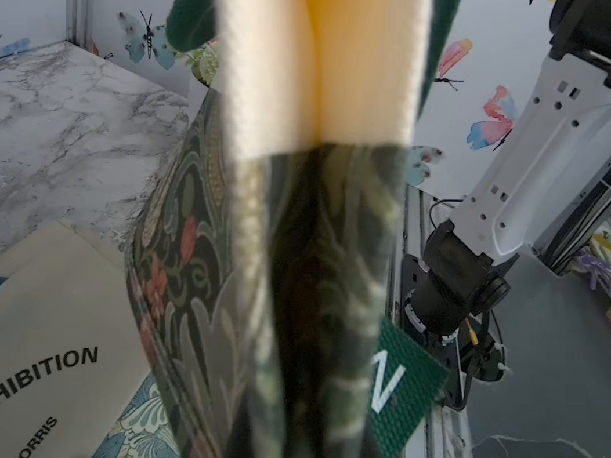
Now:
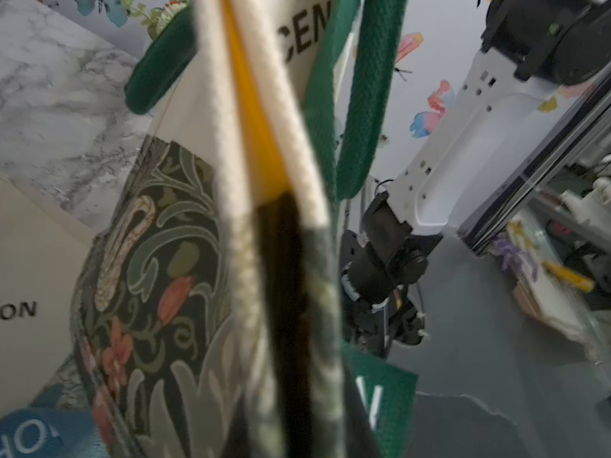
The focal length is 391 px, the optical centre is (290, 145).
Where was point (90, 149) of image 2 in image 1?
[143, 190]
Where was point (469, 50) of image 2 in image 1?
[532, 56]
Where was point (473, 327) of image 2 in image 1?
[563, 359]
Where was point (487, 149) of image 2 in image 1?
[559, 158]
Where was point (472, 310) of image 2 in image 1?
[560, 338]
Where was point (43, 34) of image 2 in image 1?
[99, 84]
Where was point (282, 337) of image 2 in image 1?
on the gripper
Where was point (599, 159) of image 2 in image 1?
out of view
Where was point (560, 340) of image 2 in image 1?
out of view
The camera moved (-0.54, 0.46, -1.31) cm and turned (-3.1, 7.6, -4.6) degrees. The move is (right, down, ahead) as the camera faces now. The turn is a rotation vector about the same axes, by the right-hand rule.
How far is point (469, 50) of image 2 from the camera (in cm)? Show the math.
Match in image 1: (532, 56)
Lens distortion: small, but non-square pixels can throw off triangulation
Estimated depth ≈ 68.2 cm
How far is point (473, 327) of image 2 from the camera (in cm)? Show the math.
Match in image 1: (563, 359)
Lens distortion: small, but non-square pixels can throw off triangulation
Estimated depth ≈ 60.9 cm
